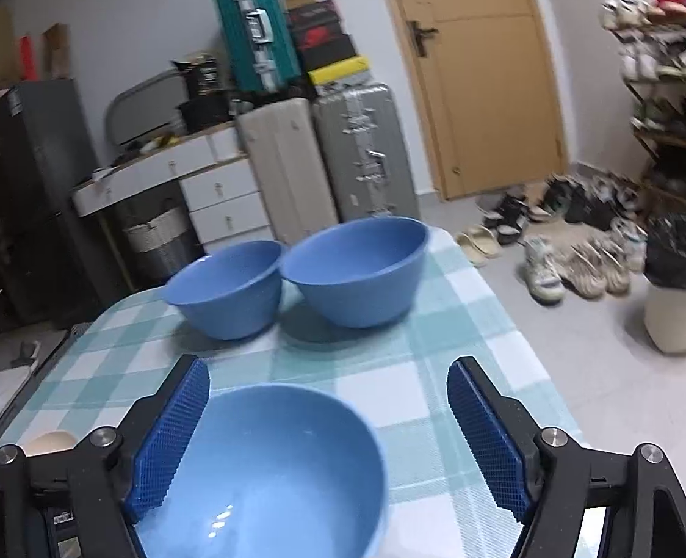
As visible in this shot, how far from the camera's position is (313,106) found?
1444 millimetres

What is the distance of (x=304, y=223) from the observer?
1.628 m

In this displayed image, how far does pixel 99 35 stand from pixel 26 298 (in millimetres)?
1719

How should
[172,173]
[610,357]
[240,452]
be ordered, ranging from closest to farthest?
[240,452], [610,357], [172,173]

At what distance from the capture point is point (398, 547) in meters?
0.190

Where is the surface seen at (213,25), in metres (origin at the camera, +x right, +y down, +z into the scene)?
(-0.688, -1.364, 1.597)

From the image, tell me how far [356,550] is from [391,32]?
2092 millimetres

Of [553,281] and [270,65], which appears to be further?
[270,65]

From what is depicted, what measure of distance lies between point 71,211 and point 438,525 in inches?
82.77

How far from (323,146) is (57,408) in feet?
4.488

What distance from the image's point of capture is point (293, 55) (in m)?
1.383

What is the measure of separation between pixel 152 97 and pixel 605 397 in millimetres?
2297

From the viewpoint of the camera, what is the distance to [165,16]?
1542 mm

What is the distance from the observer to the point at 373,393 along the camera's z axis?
0.329 meters

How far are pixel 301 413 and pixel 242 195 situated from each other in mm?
1480

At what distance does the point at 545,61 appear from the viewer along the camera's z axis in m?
1.705

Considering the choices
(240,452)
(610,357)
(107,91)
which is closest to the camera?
(240,452)

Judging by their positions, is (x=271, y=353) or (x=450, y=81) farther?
(x=450, y=81)

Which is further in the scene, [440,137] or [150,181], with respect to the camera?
[440,137]

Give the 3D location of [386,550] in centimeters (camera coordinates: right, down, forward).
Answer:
(2.9, 17.1, 19.0)

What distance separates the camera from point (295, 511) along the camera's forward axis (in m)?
0.225

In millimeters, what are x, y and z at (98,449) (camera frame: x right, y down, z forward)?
(-53, 38, 63)

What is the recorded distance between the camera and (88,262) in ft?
5.542
